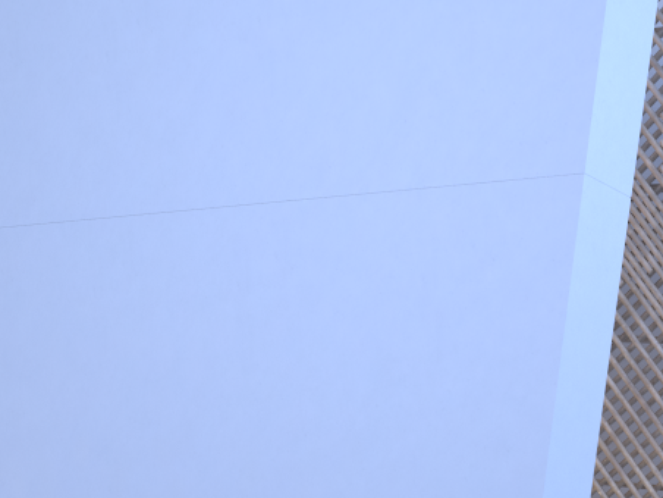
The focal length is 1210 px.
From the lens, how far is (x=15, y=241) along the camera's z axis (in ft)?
13.8

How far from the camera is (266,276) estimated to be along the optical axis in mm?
3354

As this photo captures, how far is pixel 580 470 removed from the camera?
8.90 ft

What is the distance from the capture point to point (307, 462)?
10.3ft

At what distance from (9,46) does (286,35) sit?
1.27 meters

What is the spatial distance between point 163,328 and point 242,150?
0.52 metres

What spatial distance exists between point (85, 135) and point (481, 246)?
1.57 meters

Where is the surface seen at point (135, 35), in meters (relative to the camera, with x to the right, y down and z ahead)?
(-0.54, -0.53, 3.90)

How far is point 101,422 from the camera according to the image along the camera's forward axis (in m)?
3.75

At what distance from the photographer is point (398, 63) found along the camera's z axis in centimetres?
317

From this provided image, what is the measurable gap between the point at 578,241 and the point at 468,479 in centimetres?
55

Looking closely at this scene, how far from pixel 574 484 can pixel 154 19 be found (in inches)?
73.4

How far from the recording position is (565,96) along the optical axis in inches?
111

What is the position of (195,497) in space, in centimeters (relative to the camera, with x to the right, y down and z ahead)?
(-39, 65, 340)

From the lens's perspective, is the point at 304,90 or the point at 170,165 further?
the point at 170,165

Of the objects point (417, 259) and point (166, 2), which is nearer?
point (417, 259)

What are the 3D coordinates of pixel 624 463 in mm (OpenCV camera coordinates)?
(1612, 1099, 6718)

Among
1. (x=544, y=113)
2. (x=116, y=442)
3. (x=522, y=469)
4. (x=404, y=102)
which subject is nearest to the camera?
(x=522, y=469)

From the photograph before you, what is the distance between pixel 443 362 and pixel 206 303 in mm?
866

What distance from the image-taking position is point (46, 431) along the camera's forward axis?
3.94 metres

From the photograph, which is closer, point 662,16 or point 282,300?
point 282,300

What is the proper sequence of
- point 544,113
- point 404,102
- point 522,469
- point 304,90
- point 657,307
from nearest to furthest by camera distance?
1. point 522,469
2. point 544,113
3. point 404,102
4. point 304,90
5. point 657,307

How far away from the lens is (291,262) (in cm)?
330
